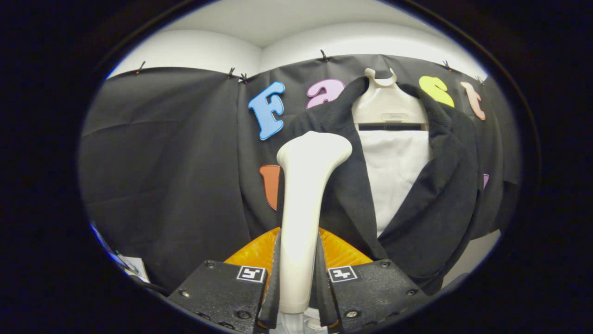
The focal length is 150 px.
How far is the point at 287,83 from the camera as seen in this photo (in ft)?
2.432

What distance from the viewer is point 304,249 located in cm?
9.9

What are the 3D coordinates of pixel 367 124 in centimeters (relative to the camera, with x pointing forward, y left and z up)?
(21.9, -10.9, 8.5)

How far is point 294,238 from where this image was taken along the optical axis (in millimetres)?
105

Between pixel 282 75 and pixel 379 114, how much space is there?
2.678 feet

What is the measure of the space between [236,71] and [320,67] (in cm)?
63.4

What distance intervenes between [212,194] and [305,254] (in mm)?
786

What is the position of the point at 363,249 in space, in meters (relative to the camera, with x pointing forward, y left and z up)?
(0.189, -0.100, -0.147)

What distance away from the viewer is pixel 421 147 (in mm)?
163

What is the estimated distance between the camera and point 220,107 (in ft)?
2.447

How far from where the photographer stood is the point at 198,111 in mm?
624

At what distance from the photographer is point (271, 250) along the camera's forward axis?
95mm

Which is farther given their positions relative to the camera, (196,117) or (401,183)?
(196,117)

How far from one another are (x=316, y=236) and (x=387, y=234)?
15.8 centimetres

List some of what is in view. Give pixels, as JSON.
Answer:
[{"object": "cream hanger", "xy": [387, 104]}]

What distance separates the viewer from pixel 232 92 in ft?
2.660

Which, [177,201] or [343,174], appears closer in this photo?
[343,174]

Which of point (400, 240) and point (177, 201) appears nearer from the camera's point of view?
point (400, 240)
